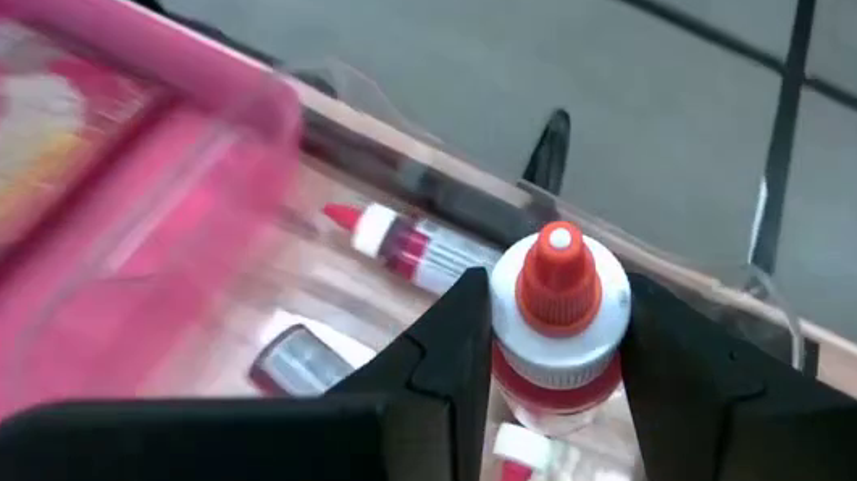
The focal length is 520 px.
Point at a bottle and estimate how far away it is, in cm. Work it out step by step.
Pixel: (425, 250)
Edges: (394, 272), (417, 220)
Span in the image = sqrt((417 - 394)**2 + (272 - 220)**2) = 57 px
Actual span ~ 2.9 cm
Depth = focal length * actual span / span in the image = 520 * 2.9 / 57 = 26.5 cm
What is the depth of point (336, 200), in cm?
31.4
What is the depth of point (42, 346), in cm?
18.9
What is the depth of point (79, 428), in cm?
3.5
